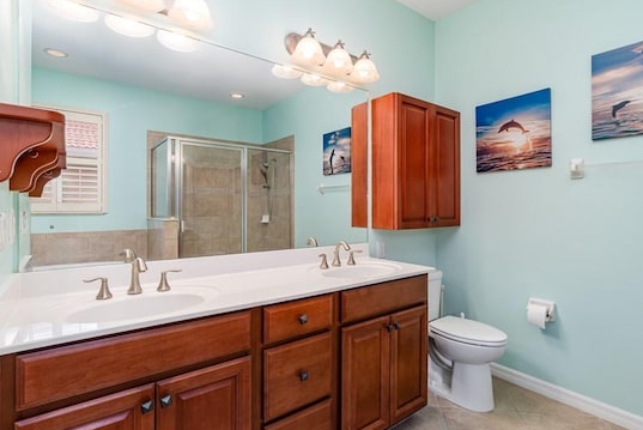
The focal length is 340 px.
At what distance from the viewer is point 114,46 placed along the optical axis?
1488 millimetres

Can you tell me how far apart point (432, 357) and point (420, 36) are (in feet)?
8.08

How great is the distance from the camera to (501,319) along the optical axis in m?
2.40

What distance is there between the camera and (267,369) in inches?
51.4

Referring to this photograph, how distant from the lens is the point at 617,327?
6.11ft

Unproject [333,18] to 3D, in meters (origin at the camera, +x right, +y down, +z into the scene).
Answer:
(0.08, -1.28, 2.13)

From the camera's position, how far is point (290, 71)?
6.51 ft

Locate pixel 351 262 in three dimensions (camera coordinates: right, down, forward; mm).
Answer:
(190, 292, 2078)

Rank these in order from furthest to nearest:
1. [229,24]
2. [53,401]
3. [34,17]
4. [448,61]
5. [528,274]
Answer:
[448,61]
[528,274]
[229,24]
[34,17]
[53,401]

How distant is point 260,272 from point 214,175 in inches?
22.1

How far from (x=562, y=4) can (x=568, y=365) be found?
2285mm

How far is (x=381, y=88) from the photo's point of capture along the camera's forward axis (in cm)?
239

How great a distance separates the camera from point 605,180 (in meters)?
1.87

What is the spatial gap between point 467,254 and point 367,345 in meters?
1.38

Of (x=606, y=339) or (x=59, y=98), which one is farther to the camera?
(x=606, y=339)

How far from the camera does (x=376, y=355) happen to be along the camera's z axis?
1.65 meters

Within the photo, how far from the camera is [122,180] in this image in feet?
4.93

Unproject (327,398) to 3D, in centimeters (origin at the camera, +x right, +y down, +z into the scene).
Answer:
(3, 80, 150)

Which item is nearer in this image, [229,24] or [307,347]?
[307,347]

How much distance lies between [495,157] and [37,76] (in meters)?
2.60

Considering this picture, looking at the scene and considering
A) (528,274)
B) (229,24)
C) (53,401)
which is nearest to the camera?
(53,401)

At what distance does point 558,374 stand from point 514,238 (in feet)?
2.89

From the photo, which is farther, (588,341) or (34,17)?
(588,341)
